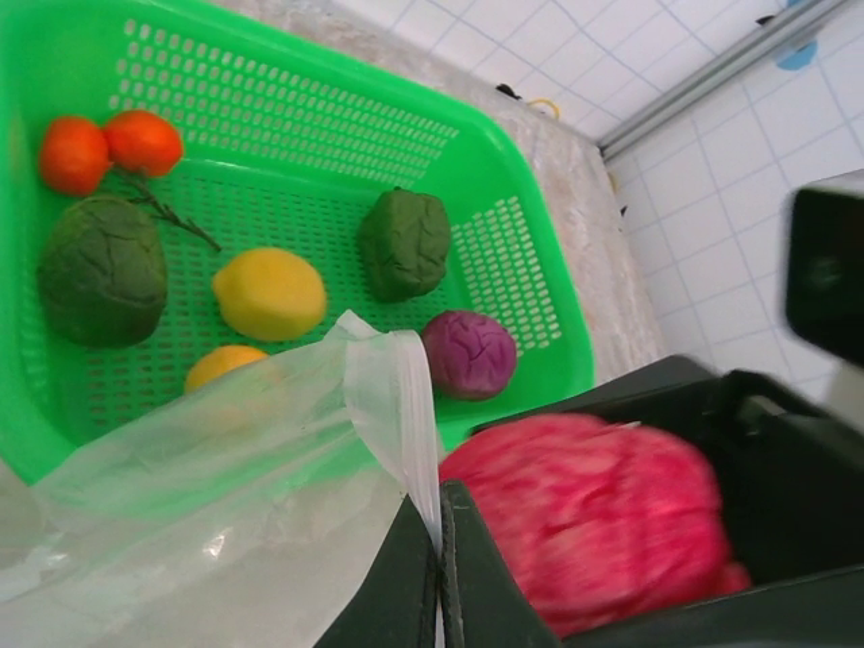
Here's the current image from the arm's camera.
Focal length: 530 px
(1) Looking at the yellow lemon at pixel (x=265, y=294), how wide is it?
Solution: 6.0 centimeters
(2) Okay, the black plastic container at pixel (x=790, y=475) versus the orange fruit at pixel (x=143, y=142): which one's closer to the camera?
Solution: the black plastic container
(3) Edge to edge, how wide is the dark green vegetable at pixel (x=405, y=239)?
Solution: 7.2 centimeters
